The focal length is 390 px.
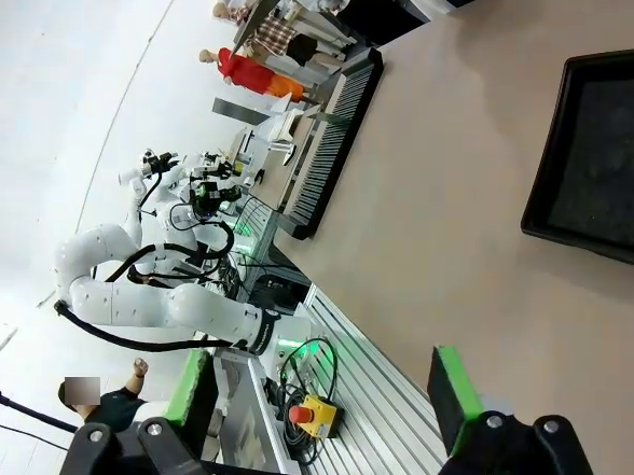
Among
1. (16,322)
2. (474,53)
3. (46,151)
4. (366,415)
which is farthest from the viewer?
(46,151)

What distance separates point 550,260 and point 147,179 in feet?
6.794

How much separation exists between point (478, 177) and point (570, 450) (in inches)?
16.34

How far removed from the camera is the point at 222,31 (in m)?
4.692

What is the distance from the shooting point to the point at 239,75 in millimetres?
4467

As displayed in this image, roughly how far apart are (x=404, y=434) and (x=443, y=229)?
364 mm

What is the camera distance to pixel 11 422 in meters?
2.201

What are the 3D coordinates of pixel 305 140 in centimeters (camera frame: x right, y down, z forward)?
(-5.8, -50.5, 198.2)

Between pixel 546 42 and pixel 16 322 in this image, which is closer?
pixel 546 42

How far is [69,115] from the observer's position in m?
4.319

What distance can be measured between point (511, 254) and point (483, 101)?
0.776 feet

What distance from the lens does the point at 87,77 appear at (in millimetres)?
4259

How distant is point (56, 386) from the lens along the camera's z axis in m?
2.934

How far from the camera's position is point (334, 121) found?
3.147 feet

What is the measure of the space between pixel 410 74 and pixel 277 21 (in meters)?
3.786

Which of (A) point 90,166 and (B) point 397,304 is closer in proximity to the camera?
(B) point 397,304

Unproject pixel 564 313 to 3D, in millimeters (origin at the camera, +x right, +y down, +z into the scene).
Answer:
(208, 63, 276)

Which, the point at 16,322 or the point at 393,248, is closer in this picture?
the point at 393,248

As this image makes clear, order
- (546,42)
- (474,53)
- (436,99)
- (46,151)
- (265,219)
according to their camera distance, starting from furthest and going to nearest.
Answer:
(46,151), (265,219), (436,99), (474,53), (546,42)

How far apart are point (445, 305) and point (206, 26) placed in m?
5.365

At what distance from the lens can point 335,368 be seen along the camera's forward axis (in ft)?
2.853

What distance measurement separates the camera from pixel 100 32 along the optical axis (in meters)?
4.123

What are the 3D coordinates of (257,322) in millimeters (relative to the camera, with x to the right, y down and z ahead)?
(-159, 227, 1011)
